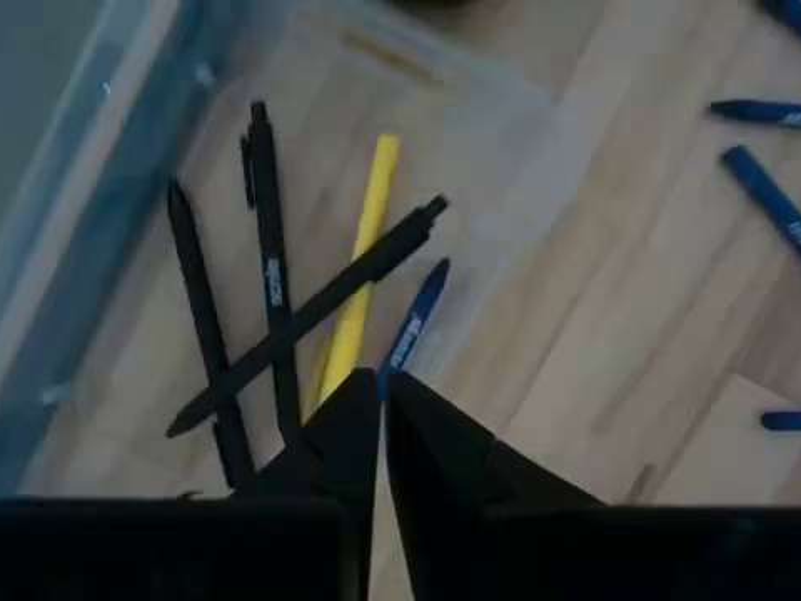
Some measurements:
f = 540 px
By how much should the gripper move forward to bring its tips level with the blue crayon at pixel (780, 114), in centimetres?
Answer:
12.7 cm.
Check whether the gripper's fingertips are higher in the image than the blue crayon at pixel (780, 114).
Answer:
No.
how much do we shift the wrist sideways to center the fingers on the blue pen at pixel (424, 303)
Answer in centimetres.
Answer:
Right: 2.4 cm.
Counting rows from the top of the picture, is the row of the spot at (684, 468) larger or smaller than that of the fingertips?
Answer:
Larger.
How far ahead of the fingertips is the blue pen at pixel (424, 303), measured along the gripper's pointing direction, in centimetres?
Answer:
11.0 cm.
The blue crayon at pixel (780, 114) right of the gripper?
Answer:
Yes.
